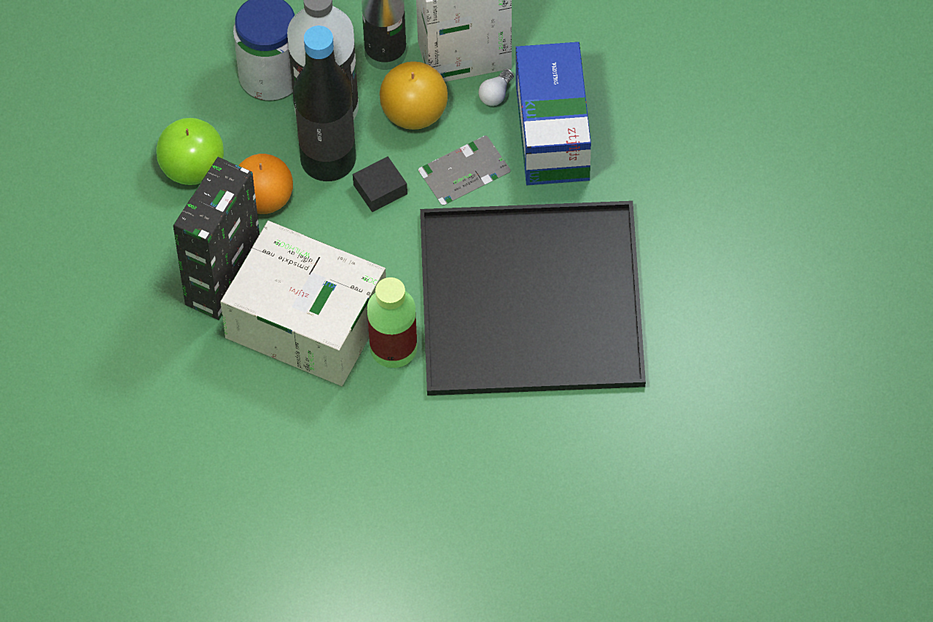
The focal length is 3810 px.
1. Distance of the surface at (802, 284) from the lens? Round it.
Approximately 4.0 m.
2. Checking: how far is the block at (380, 183) from the surface at (399, 304)? Round it.
Approximately 0.2 m.
3. What distance is the box at (552, 113) from the camera at? Round it.
Approximately 4.0 m.
4. What's the range from the camera to the jar at (264, 48)? Round it.
Approximately 4.1 m.
5. What's the depth of the block at (380, 183) in this frame? Round it.
Approximately 4.1 m.
6. What's the spatial distance between the bottle at (392, 324) and the jar at (264, 48)? Round it.
Approximately 0.4 m.
